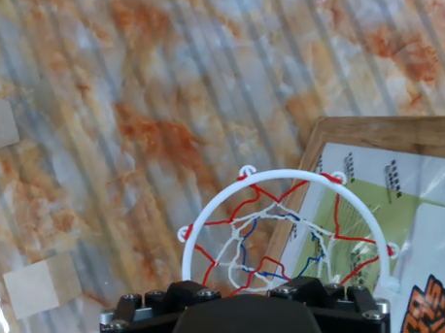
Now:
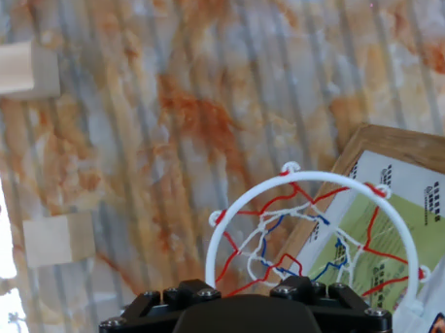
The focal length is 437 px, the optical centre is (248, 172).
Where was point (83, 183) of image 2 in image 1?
[57, 224]
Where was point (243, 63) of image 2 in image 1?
[195, 79]
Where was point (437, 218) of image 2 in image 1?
[399, 195]
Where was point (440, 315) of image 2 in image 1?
[415, 287]
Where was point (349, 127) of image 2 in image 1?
[308, 124]
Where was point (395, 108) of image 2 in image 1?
[348, 97]
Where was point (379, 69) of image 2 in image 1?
[326, 63]
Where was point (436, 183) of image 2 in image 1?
[393, 162]
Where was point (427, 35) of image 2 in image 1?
[365, 23]
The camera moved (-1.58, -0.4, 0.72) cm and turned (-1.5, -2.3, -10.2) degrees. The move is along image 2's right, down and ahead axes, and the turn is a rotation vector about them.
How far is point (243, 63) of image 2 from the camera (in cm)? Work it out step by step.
Match in image 1: (195, 79)
Lens distortion: small
Corrected for the turn = (195, 79) rotated by (1.5, 2.3, 10.2) degrees = (231, 61)
Disparity in x = 231 - 243 = -12 px
Pixels from centre = 231 - 248 = -17 px
Depth = (focal length * move right - pixels from centre * move ahead) / disparity = (437 * (-1.58) - (-17) * 0.72) / (-12) = (-690.46 - (-12.24)) / (-12) = -678.22 / (-12) = 56.5 cm
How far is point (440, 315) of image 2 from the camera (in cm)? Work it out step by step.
Match in image 1: (415, 287)
Lens distortion: small
Corrected for the turn = (415, 287) rotated by (1.5, 2.3, 10.2) degrees = (412, 306)
Disparity in x = 412 - 440 = -28 px
Pixels from centre = 412 - 248 = 164 px
Depth = (focal length * move right - pixels from centre * move ahead) / disparity = (437 * (-1.58) - 164 * 0.72) / (-28) = (-690.46 - 118.08) / (-28) = -808.54 / (-28) = 28.9 cm
